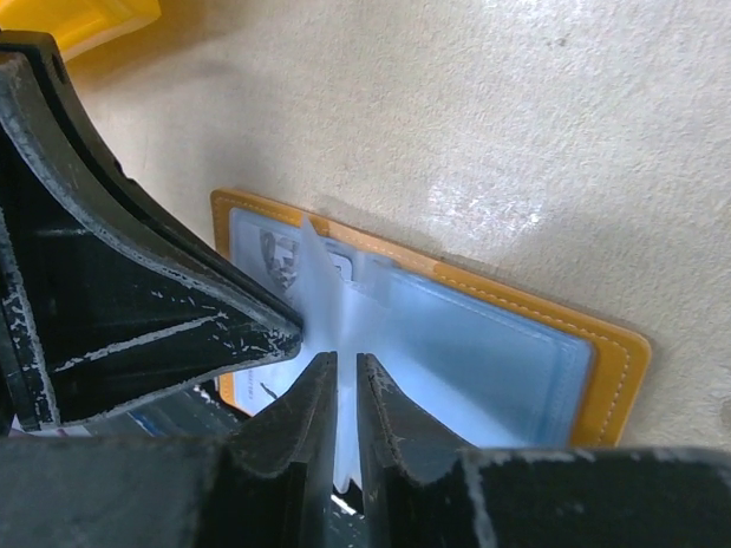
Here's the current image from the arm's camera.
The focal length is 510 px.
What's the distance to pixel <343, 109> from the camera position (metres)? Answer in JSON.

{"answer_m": 0.156}

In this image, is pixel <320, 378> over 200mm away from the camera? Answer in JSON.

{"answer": false}

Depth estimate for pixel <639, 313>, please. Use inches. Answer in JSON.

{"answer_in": 4.8}

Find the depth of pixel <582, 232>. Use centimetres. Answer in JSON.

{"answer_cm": 12.5}

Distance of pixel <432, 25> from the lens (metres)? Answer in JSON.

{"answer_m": 0.131}

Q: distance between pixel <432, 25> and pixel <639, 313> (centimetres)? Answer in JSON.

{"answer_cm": 8.7}

